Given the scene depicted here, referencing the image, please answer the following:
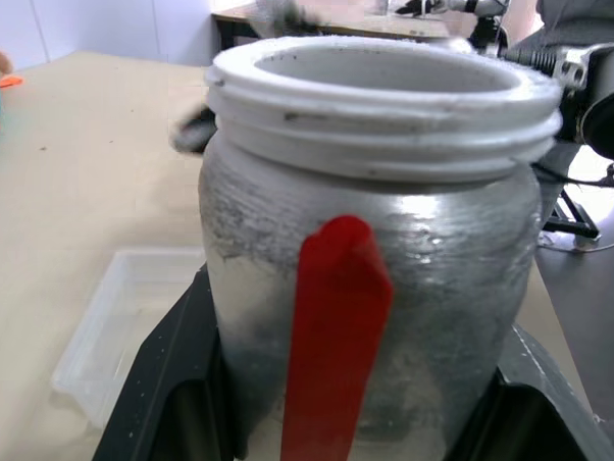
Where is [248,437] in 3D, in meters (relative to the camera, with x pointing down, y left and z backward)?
(0.034, 0.010, -0.065)

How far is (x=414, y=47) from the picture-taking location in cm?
6.9

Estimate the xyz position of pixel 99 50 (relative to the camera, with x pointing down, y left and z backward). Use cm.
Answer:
(-36.4, 41.9, -79.9)

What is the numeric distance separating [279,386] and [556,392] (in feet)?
0.136

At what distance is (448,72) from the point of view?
0.220ft

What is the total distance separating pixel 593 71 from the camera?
275 millimetres

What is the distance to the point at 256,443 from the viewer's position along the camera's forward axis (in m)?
0.064

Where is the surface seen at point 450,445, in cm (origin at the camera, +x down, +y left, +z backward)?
(3.5, -2.3, -6.4)

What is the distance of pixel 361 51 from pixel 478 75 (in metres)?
0.020

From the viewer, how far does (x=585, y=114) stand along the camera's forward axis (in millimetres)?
273

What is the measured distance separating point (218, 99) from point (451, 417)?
58 mm

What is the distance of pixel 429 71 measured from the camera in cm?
6.8

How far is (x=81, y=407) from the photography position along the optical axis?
214mm

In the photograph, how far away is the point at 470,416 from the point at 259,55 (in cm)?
6.5

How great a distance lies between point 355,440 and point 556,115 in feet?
0.182

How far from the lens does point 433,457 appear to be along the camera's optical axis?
0.208 ft

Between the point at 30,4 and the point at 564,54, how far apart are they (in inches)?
30.67

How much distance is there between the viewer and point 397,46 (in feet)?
0.228
